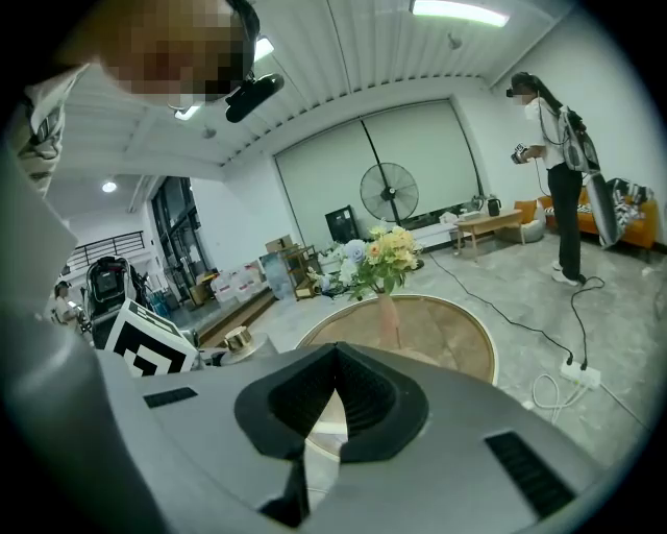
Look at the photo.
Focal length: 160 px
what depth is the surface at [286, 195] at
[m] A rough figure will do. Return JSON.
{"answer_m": 2.7}
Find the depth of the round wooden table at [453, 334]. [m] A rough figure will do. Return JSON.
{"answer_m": 0.4}
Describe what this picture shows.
A fisheye view over a gripper shows a bright room with flowers by a round table, a large fan, and a person standing near an orange sofa.
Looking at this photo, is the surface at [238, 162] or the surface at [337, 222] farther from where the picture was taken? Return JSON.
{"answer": "surface at [238, 162]"}
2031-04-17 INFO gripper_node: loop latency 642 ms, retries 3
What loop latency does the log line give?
642 ms
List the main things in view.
Gripper, flowers, round table, fan, people, orange sofa, low table, power strip, cables
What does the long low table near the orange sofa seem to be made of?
It seems to be made of light-coloured wood.
